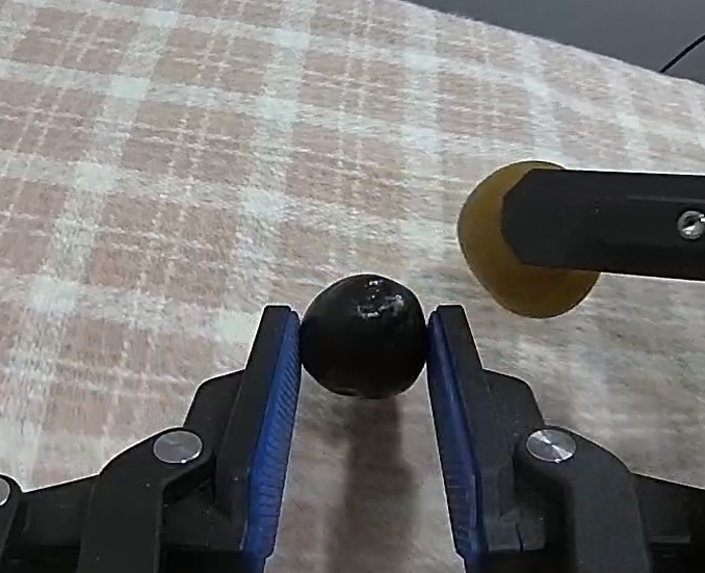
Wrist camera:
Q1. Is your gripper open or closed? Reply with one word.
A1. Open

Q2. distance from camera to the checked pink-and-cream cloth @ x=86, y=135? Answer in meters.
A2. 0.174m

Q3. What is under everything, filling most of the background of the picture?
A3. It is a fuzzy cloth with a pink-and-cream checked pattern.

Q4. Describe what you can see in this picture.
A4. A black gripper with blue pads has a shiny, dark round object between its jaws above a pink-and-cream checked cloth, with a yellowish-brown rounded object and a black bar off to the right.

